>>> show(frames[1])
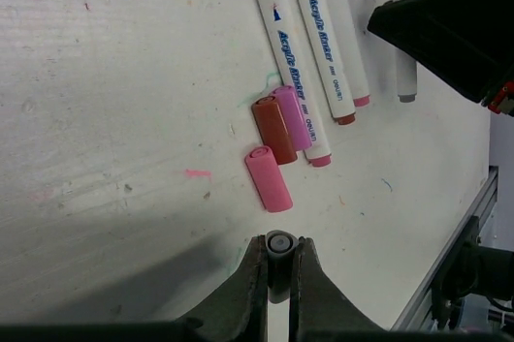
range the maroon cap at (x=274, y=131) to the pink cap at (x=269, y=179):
22 mm
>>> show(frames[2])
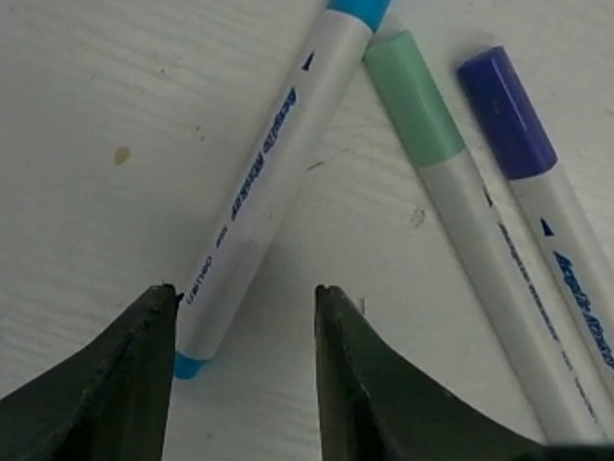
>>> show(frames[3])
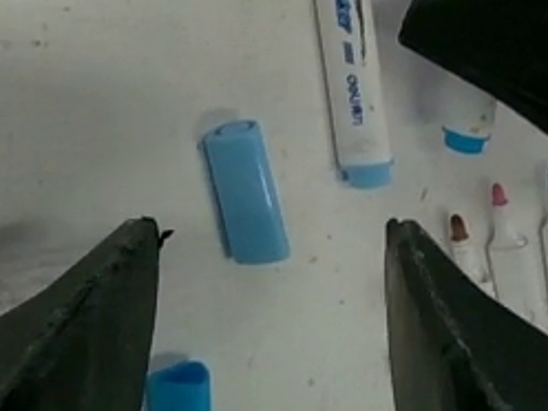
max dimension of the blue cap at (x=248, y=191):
32 mm
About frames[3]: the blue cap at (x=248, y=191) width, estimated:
13 mm
